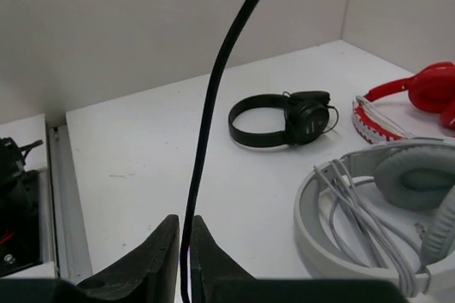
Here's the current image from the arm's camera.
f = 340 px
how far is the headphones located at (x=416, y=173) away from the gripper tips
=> 35.6 cm
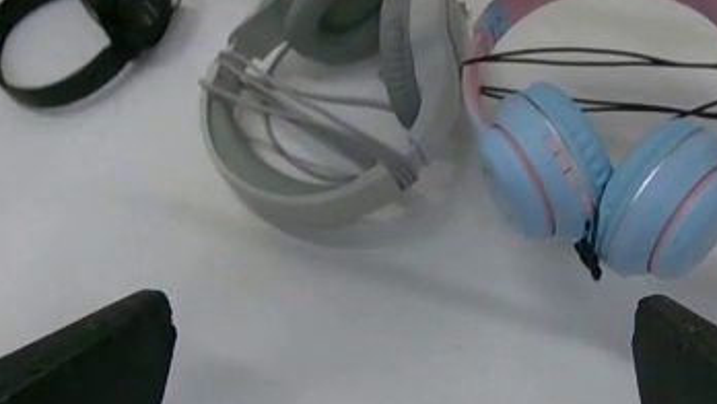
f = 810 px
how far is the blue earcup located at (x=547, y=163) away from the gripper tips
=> 27.9 cm
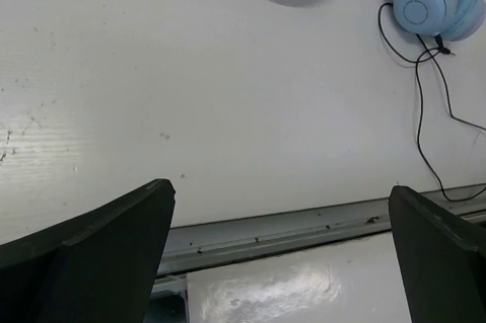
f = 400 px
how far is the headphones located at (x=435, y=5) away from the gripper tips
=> 43.6 cm
